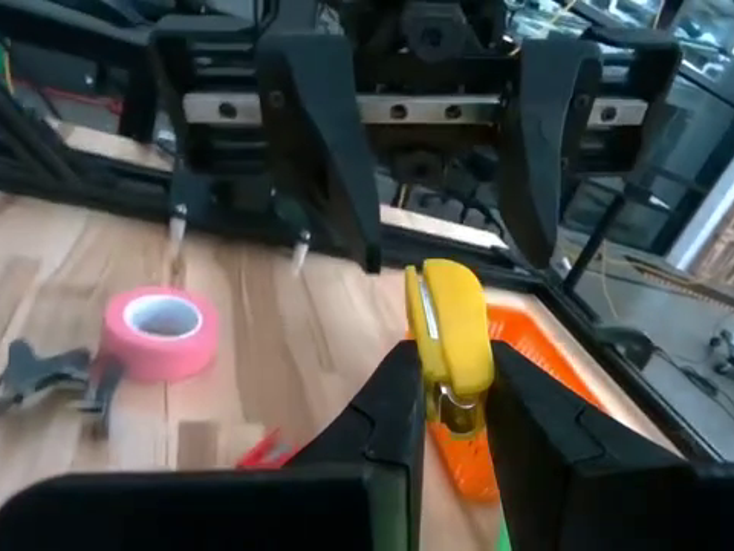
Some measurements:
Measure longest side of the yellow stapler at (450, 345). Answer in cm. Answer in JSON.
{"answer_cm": 3.7}

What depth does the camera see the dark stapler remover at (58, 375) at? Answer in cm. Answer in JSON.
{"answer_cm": 23.6}

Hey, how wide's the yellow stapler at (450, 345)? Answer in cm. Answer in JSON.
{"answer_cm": 1.4}

